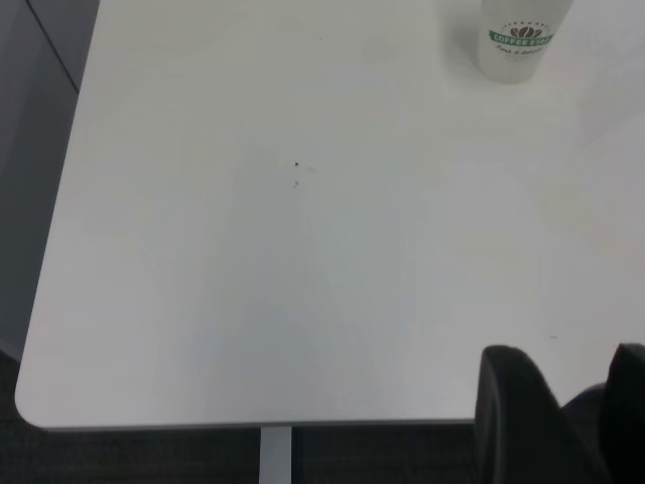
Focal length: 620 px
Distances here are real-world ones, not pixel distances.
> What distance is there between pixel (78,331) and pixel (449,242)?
31.2 cm
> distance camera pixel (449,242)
52.5 cm
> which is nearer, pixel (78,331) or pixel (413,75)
Pixel (78,331)
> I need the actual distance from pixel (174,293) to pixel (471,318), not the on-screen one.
24.1 cm
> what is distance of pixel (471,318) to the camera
49.2 cm
